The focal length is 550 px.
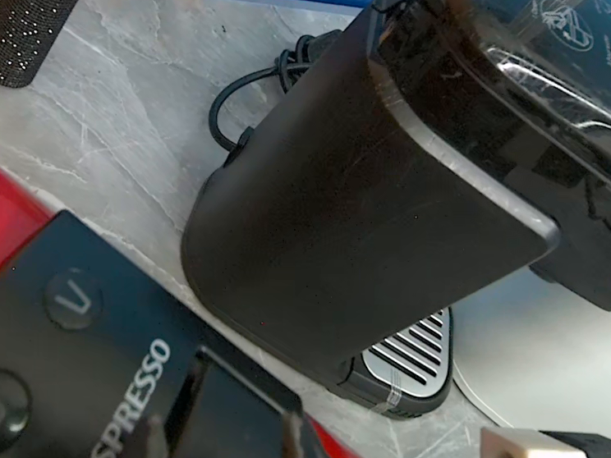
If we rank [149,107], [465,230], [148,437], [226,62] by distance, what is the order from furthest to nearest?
[226,62]
[149,107]
[465,230]
[148,437]

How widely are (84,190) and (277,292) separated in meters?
0.135

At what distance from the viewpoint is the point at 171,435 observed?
0.097 meters

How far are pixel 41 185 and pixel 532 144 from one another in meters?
0.265

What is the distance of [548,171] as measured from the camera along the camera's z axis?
22.3cm

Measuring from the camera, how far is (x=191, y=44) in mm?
435

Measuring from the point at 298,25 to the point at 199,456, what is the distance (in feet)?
1.580

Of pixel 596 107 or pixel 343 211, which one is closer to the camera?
pixel 596 107

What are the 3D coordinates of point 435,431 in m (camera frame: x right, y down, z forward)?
(0.084, 0.124, 0.418)

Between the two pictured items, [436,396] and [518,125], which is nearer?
[518,125]

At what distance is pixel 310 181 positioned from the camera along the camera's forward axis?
0.863ft

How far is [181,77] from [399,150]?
0.244 m

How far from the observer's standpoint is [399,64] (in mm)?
219

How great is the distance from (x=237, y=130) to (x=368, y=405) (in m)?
0.203

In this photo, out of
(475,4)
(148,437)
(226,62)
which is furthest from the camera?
(226,62)

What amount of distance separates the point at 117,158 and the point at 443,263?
21.6 centimetres

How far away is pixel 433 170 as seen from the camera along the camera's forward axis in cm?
22.9

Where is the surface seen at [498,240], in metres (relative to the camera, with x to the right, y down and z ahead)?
(0.078, 0.002, 0.247)

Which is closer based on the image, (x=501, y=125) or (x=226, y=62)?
(x=501, y=125)

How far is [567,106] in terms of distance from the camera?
0.202m

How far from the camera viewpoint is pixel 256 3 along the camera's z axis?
0.503 meters

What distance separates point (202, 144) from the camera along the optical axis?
40.1 centimetres

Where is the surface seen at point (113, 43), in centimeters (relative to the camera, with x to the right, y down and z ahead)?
(-14.7, -13.2, 39.0)
